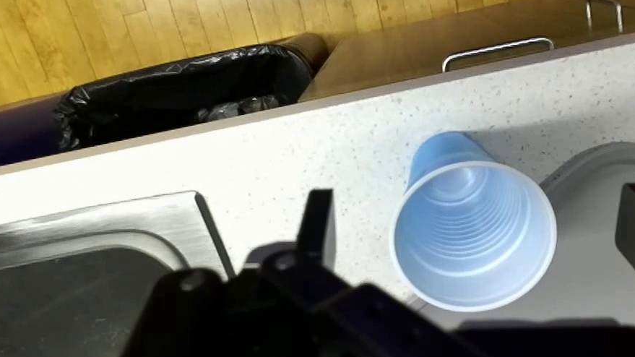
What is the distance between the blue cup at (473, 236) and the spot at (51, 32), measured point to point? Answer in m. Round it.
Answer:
~1.28 m
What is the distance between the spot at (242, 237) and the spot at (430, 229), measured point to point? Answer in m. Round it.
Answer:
~0.16 m
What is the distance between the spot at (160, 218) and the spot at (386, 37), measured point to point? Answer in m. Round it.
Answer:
~0.70 m
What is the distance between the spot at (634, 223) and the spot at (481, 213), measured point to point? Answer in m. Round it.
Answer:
~0.23 m
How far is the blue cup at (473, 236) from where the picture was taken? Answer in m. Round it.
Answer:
~0.36 m
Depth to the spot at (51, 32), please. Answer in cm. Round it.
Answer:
~133 cm
